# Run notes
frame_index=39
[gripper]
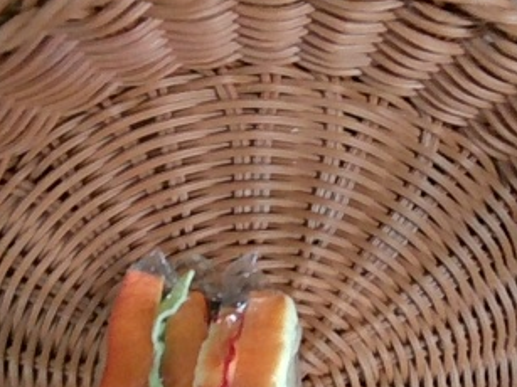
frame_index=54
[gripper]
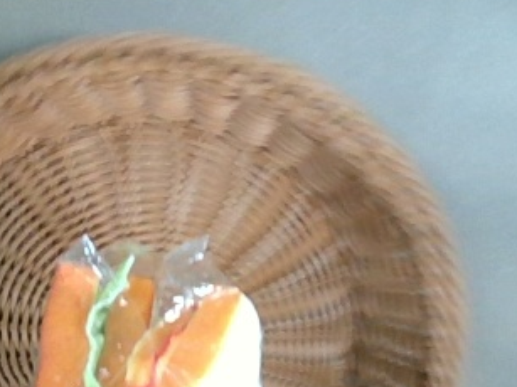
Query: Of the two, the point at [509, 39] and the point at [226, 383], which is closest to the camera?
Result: point at [226, 383]
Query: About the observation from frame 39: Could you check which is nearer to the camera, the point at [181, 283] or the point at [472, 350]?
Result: point at [181, 283]
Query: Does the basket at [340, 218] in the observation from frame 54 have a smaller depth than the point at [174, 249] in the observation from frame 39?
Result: No
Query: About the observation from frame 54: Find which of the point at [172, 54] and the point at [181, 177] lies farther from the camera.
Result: point at [181, 177]
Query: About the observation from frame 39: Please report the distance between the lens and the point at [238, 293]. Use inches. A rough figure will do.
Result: 8
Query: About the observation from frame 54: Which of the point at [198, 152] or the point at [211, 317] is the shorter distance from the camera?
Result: point at [211, 317]
